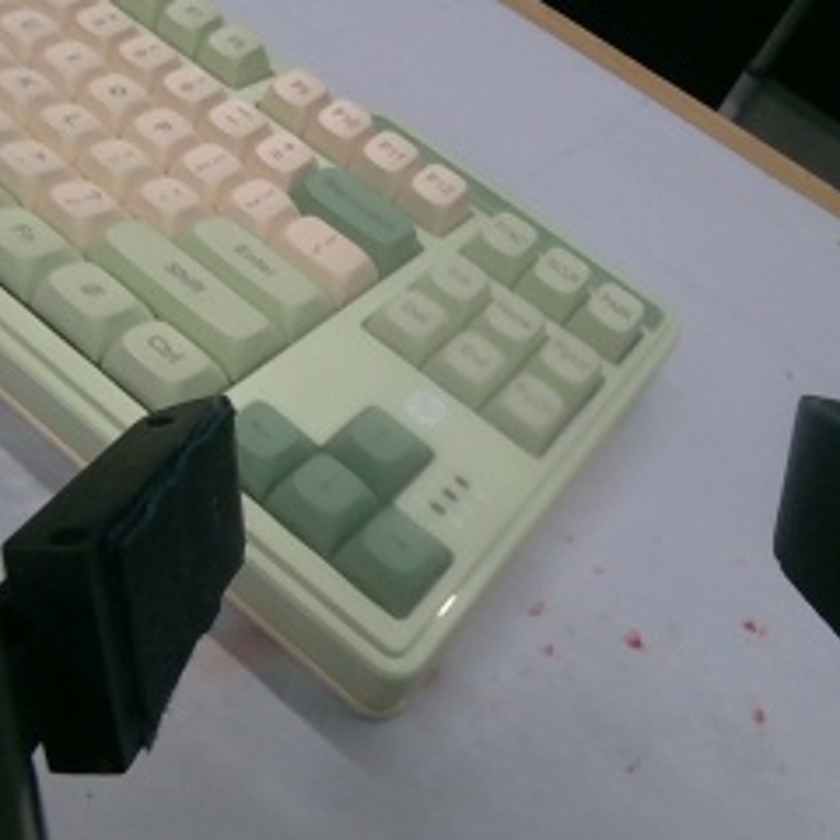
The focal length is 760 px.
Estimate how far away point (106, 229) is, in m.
0.19
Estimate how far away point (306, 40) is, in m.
0.34
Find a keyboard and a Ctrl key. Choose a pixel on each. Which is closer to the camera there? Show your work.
Keyboard: pixel (159, 229), depth ≈ 19.6 cm
Ctrl key: pixel (166, 372), depth ≈ 16.5 cm
Depths: 16.5 < 19.6
Closer to the camera: Ctrl key
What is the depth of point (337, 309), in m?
0.20
